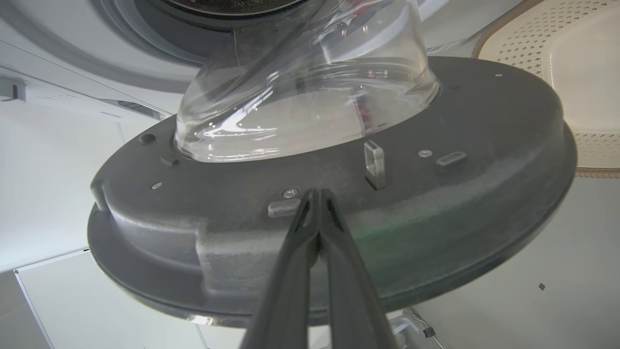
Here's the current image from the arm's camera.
Prompt: If you measured from the camera, would the spot at <450, 47> or the spot at <565, 73> be closer?
Response: spot at <565, 73>

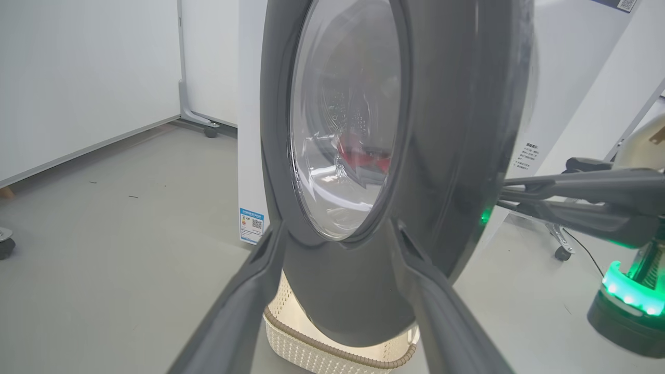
Prompt: If you measured from the camera, would the blue label at <252, 224> or the spot at <212, 62> be closer?
Response: blue label at <252, 224>

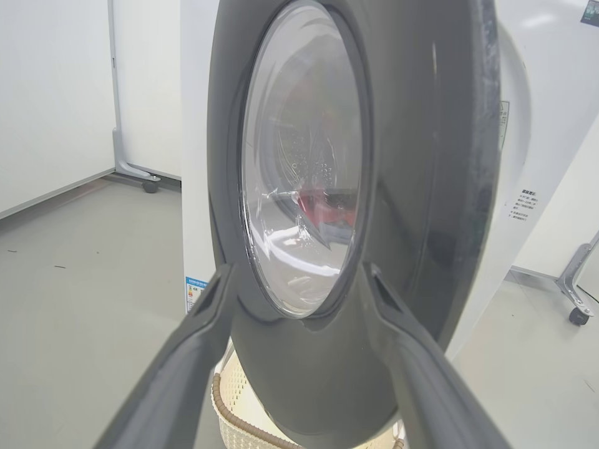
Prompt: If you measured from the camera, would the wheeled frame leg at <576, 299> or the spot at <538, 44> be closer?
Response: spot at <538, 44>

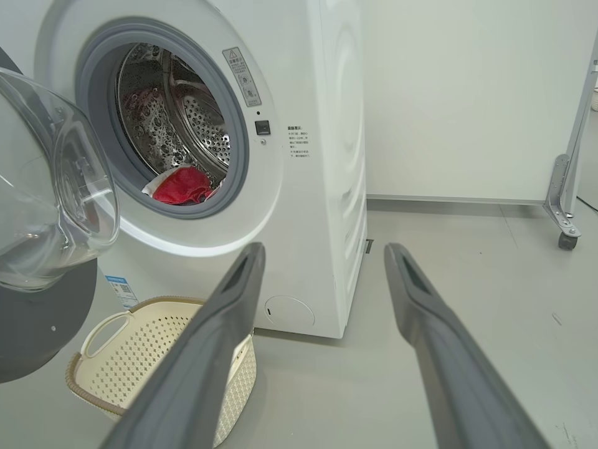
Prompt: If you measured from the camera, would the cream basket at <126, 355> or the spot at <220, 137> be closer?
Response: cream basket at <126, 355>

